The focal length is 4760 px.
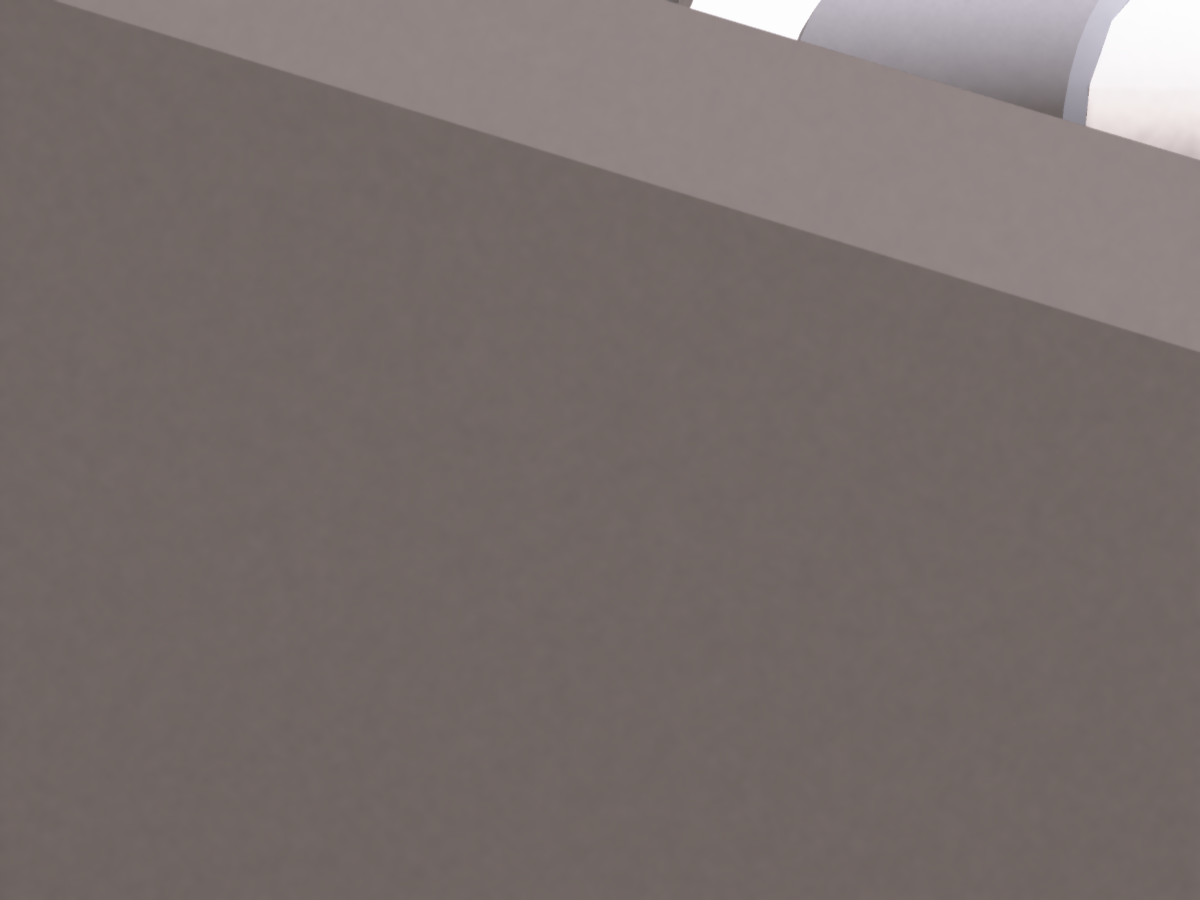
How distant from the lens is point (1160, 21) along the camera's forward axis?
2.807ft

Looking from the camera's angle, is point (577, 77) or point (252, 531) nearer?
point (577, 77)

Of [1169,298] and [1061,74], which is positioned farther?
[1061,74]

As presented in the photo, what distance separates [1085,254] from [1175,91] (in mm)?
408

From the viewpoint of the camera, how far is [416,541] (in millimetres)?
535

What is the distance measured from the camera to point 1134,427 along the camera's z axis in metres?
0.46

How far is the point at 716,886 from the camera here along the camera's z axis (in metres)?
0.59

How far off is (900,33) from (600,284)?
41.7 cm

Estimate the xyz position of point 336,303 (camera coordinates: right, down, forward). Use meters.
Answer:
(-0.027, -0.015, 0.493)

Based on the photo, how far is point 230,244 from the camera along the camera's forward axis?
490 millimetres

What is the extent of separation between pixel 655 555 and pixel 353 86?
0.270ft

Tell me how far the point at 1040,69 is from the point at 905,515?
1.251 ft

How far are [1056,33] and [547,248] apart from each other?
16.03 inches

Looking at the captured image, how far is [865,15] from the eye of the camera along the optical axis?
2.903 ft

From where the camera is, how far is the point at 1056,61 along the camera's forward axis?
85.7 cm

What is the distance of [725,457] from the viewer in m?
0.49

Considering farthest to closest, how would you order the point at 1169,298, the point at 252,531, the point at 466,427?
the point at 252,531, the point at 466,427, the point at 1169,298

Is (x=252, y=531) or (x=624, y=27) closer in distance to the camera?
(x=624, y=27)

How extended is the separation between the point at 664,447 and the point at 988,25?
1.275ft

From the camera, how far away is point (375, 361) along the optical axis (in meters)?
0.50

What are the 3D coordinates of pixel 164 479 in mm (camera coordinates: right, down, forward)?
(-50, 3, 545)

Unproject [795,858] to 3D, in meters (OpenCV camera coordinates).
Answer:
(0.024, 0.049, 0.573)

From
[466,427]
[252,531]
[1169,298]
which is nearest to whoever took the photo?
[1169,298]
